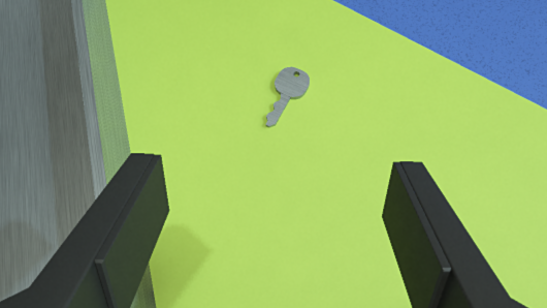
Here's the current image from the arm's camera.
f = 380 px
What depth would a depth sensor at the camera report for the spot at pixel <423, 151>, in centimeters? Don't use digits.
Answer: twenty-two centimetres
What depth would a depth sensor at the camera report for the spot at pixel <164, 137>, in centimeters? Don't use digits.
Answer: twenty-three centimetres
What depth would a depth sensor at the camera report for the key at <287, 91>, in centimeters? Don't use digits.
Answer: twenty-four centimetres
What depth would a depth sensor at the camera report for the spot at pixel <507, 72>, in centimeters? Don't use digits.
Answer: twenty-four centimetres
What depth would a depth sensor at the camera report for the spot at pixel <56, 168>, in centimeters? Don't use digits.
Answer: twenty-two centimetres
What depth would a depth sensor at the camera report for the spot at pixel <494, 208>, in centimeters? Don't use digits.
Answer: twenty-one centimetres
